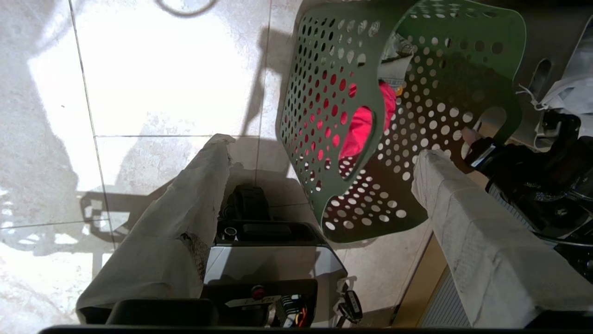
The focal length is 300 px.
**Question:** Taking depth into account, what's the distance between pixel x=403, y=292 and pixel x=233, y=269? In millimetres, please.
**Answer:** 823

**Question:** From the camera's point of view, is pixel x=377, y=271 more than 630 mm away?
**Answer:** yes

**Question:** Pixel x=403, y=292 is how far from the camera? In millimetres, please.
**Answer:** 1127

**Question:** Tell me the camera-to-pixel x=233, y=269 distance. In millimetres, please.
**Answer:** 549

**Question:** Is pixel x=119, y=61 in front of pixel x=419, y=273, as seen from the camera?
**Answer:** yes

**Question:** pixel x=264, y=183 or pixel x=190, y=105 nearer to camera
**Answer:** pixel x=190, y=105

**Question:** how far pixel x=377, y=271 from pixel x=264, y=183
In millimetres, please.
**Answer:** 531

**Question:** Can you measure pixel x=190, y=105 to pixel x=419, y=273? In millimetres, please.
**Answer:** 954

